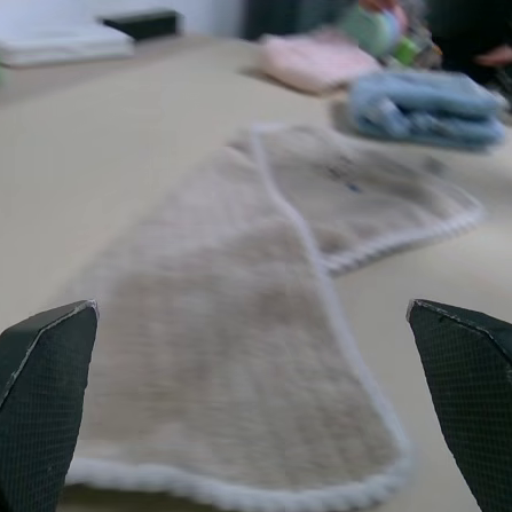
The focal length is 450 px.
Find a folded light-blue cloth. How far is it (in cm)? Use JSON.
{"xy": [431, 109], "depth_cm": 46.3}
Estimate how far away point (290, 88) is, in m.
0.580
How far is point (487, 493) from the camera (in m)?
0.074
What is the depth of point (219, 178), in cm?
35.9
